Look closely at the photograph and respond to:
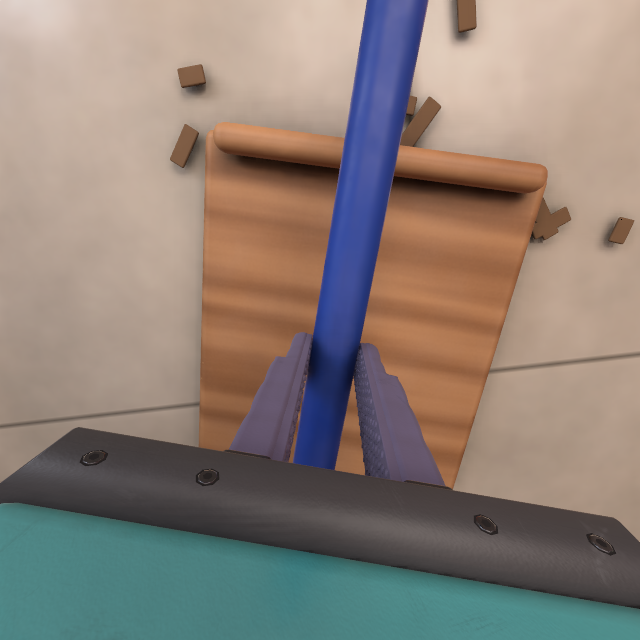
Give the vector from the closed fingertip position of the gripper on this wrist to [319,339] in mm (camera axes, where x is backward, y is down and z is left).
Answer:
(15, -11, 9)

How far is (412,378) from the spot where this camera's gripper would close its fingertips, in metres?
0.15

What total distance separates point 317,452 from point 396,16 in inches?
9.37

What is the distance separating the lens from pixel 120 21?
266 millimetres

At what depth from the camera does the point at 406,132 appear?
273 mm

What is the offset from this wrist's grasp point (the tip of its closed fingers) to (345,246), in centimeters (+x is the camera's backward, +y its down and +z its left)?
(3.1, -6.3, -0.5)

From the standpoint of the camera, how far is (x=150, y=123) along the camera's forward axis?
0.941 ft

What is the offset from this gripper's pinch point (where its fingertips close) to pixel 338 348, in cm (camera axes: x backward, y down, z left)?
(1.7, -0.6, -0.2)

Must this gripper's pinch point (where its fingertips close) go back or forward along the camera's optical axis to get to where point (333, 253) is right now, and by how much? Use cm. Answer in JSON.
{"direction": "back", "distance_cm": 2.7}

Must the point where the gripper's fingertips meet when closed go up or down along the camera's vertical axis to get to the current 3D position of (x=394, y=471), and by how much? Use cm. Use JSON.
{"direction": "down", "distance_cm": 2.2}

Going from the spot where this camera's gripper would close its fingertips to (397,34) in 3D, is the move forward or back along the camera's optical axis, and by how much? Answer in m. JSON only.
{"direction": "back", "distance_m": 0.056}

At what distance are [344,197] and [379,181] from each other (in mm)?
20

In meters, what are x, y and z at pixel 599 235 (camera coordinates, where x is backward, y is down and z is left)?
(-0.299, -0.079, -0.262)

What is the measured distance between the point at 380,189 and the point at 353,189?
0.047 ft

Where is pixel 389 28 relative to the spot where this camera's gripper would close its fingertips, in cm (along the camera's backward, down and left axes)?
(5.7, -16.0, -2.4)

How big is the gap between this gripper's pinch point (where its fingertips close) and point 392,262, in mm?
130

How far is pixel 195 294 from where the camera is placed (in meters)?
0.33

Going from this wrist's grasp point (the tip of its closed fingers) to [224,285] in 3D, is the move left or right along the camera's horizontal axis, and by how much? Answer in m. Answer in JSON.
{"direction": "left", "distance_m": 0.101}

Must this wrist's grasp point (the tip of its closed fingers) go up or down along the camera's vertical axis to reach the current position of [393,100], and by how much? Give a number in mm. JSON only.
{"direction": "up", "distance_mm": 131}

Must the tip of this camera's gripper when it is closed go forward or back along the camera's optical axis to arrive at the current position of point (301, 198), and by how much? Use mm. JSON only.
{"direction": "forward", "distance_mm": 76}
